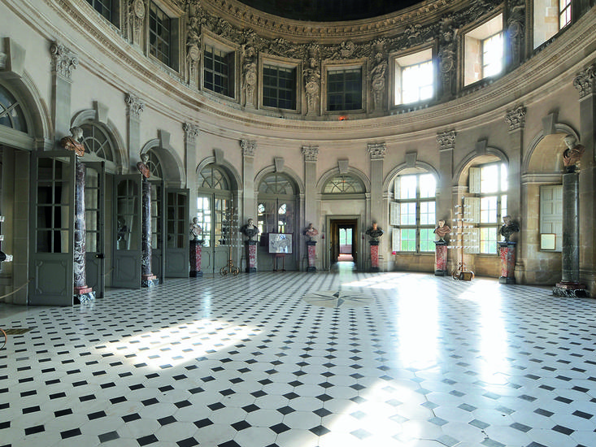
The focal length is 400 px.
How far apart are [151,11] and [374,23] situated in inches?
346

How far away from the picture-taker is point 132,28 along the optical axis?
10.6 m

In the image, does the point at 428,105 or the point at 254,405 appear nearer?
the point at 254,405

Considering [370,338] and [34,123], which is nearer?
[370,338]

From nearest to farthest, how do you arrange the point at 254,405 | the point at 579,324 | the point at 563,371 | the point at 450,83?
the point at 254,405 < the point at 563,371 < the point at 579,324 < the point at 450,83

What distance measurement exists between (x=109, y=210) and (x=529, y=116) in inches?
480

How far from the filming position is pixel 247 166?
15339mm

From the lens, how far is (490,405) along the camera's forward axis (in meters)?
3.45

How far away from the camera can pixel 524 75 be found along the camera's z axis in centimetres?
1176

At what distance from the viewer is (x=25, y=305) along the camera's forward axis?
294 inches

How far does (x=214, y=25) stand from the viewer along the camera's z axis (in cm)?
1434

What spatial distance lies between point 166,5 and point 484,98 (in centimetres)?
1066

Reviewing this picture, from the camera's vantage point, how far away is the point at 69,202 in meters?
7.27

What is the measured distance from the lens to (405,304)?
833 cm

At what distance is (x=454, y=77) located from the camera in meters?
14.7

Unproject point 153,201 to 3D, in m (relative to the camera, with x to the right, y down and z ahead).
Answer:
(-4.27, -0.63, 11.52)

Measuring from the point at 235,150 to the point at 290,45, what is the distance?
5186mm

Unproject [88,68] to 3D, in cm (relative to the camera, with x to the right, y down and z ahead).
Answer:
(-473, -349, 881)

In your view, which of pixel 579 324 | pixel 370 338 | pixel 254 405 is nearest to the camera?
pixel 254 405

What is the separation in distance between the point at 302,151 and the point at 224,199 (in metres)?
3.89

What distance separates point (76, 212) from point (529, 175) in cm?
1200

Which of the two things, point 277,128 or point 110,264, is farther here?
point 277,128

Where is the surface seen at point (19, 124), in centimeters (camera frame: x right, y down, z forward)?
(-517, -184, 721)
